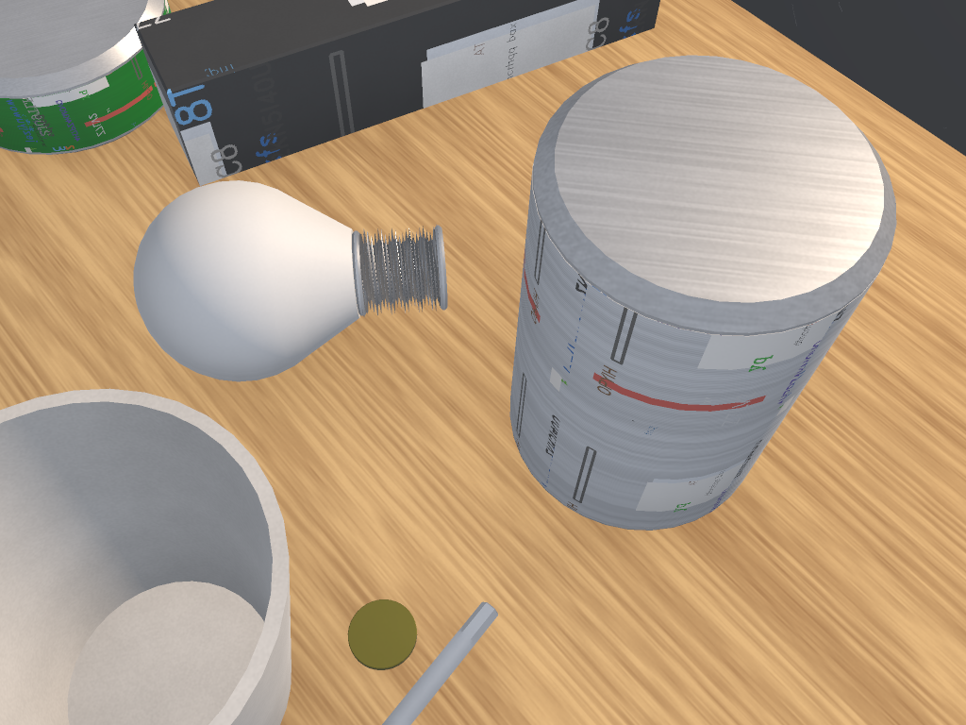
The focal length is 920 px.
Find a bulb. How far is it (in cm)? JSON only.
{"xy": [268, 278], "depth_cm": 24.2}
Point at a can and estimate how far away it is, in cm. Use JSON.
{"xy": [685, 279], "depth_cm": 17.0}
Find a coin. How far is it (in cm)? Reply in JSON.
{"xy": [382, 634], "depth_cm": 24.2}
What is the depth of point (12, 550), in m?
0.204
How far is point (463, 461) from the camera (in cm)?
27.1
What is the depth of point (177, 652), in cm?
23.7
